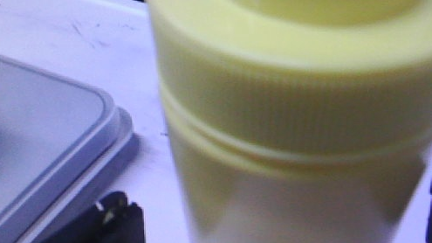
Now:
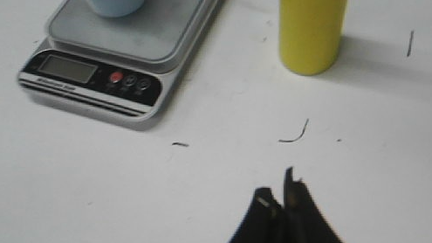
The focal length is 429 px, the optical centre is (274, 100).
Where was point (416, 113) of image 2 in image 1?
out of view
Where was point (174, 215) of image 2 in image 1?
out of view
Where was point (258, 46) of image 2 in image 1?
out of view
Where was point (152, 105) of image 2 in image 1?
out of view
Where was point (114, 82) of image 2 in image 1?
out of view
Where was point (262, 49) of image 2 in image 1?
out of view
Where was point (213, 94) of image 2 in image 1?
out of view
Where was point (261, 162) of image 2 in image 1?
out of view
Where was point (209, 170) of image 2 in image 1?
out of view
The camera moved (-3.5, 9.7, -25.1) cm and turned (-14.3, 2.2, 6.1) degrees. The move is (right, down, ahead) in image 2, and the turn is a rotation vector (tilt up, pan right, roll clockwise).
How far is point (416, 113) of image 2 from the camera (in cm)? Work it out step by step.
Match in image 1: out of view, so can't triangulate
Depth ~ 42.0 cm
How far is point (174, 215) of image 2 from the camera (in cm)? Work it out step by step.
Match in image 1: out of view, so can't triangulate
Depth ~ 36.4 cm
